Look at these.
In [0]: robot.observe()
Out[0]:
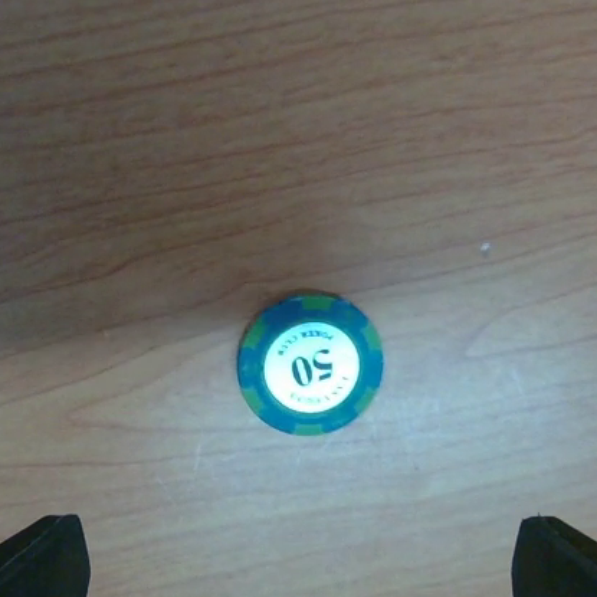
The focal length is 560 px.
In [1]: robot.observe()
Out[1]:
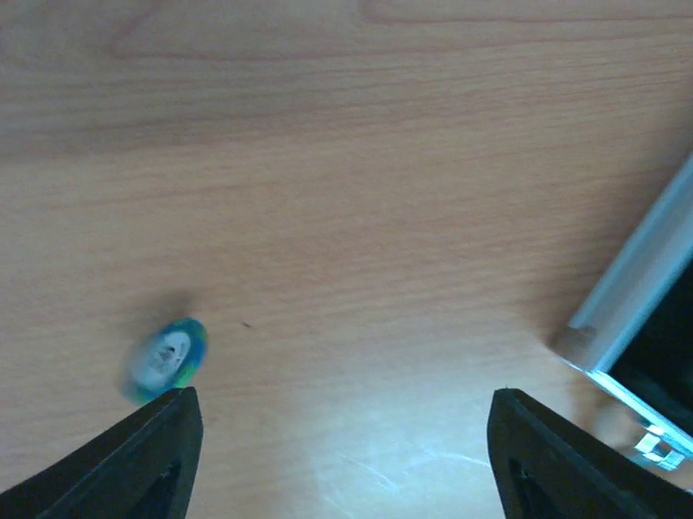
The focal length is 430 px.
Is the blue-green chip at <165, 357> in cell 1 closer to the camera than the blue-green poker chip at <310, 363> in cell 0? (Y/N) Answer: N
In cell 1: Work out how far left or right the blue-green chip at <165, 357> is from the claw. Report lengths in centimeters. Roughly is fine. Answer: Left by 8 centimetres
